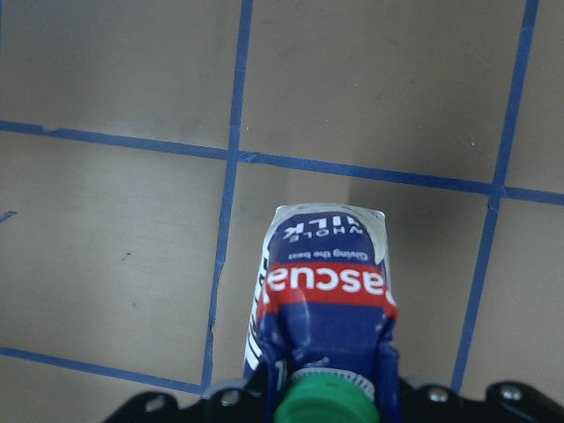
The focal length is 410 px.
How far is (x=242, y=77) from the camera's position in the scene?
369 millimetres

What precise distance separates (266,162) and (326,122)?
2.54 inches

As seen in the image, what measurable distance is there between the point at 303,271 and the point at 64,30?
36.2cm

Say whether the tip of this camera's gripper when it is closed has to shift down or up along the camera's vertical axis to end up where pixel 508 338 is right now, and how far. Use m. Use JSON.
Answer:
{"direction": "down", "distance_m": 0.058}

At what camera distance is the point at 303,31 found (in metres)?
0.36

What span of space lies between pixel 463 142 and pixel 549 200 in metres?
0.09

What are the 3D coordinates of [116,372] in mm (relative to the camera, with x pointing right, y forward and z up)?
(-173, 423, -166)

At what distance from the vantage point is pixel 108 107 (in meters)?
0.39

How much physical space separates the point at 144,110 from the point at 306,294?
0.971ft

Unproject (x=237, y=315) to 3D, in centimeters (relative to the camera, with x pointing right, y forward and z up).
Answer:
(-4.5, 40.0, -10.2)

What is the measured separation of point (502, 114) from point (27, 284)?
483 millimetres

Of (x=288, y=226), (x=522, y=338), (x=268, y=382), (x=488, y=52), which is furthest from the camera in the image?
(x=522, y=338)

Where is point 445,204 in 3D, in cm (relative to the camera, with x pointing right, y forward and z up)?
(14.3, 36.2, 0.6)

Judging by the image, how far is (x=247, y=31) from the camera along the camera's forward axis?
1.190 ft

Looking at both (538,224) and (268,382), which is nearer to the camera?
(268,382)

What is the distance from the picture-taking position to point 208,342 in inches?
16.03

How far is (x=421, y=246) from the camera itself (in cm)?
36.9

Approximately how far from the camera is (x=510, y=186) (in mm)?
354

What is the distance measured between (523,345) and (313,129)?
273mm

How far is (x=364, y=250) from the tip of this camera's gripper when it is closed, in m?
0.05

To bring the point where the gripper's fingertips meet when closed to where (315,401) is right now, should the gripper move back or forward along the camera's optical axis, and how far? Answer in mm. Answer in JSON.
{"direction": "back", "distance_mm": 50}

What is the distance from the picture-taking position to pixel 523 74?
1.118 feet

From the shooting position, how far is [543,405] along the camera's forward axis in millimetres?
100

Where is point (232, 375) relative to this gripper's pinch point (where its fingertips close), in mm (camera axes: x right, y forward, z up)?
(-63, 248, -106)

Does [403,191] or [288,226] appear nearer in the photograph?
[288,226]

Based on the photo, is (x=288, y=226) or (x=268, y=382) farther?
(x=288, y=226)

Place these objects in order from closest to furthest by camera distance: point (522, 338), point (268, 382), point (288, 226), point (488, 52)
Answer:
point (268, 382)
point (288, 226)
point (488, 52)
point (522, 338)
